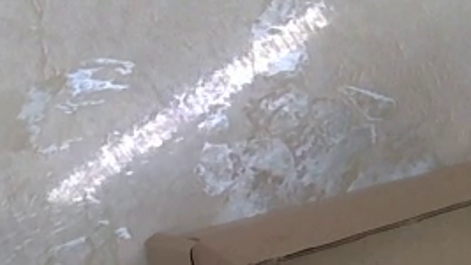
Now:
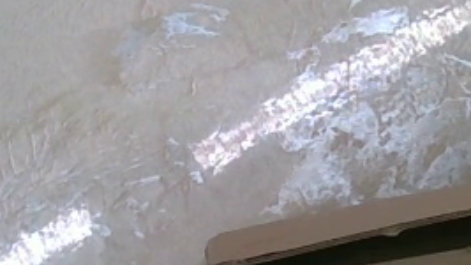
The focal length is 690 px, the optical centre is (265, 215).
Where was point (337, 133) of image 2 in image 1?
[256, 172]
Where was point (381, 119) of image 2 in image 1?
[296, 153]
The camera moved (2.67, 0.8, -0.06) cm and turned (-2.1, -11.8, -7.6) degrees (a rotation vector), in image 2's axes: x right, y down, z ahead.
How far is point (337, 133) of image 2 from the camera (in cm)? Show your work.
Same point in image 1: (256, 172)
Lens distortion: small
Corrected for the turn = (256, 172) rotated by (2.1, 11.8, 7.6) degrees = (407, 154)
Shift in x = 407 - 337 = 70 px
Pixels from centre = 407 - 265 = 142 px
Depth = (focal length * move right - pixels from centre * move ahead) / shift = (690 * 2.67 - 142 * (-0.06)) / 70 = (1842.3 - (-8.52)) / 70 = 1850.82 / 70 = 26.4 cm
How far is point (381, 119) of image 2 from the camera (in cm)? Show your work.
Same point in image 1: (296, 153)
Lens distortion: small
Corrected for the turn = (296, 153) rotated by (2.1, 11.8, 7.6) degrees = (452, 139)
Shift in x = 452 - 381 = 71 px
Pixels from centre = 452 - 265 = 187 px
Depth = (focal length * move right - pixels from centre * move ahead) / shift = (690 * 2.67 - 187 * (-0.06)) / 71 = (1842.3 - (-11.22)) / 71 = 1853.52 / 71 = 26.1 cm
